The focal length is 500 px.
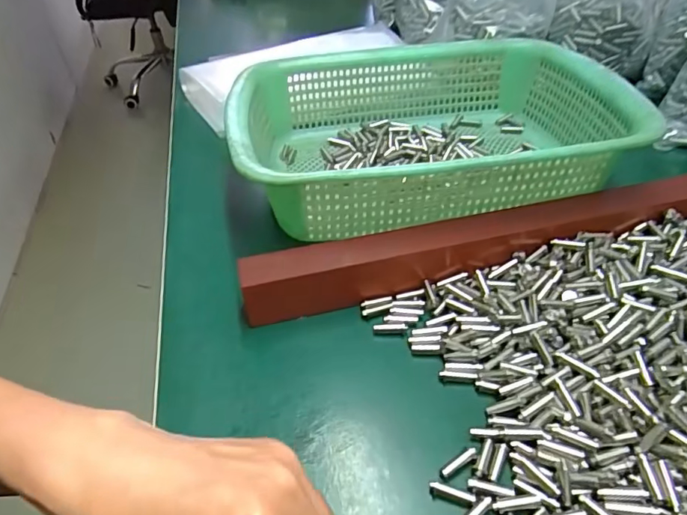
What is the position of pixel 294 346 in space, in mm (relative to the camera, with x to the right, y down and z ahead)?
(-31, 56, 316)

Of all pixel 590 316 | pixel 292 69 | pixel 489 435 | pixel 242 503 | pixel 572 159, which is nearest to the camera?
pixel 242 503

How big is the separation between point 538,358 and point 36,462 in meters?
0.25

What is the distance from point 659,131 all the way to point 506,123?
0.604ft

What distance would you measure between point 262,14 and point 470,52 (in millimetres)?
665

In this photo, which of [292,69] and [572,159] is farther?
[292,69]

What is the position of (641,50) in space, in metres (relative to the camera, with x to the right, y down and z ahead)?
(0.311, -0.216, 0.518)

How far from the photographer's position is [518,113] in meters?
0.49

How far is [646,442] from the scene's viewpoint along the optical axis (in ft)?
0.78

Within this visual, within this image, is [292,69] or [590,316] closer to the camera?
[590,316]

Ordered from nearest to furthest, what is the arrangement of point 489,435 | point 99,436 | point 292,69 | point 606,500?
point 99,436
point 606,500
point 489,435
point 292,69

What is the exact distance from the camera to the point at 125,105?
2.48 m

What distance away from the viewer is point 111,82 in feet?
8.46

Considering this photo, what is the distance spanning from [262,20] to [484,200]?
2.748 feet

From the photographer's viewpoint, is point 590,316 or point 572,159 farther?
point 572,159

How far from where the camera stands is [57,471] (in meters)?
0.19

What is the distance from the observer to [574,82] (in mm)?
424

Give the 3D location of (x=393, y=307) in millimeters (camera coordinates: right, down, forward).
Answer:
(32, 32, 322)

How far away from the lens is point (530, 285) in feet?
1.05

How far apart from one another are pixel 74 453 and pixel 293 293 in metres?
0.14

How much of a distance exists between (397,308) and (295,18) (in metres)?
0.89

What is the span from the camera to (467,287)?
1.071 ft

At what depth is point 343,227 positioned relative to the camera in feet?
1.14
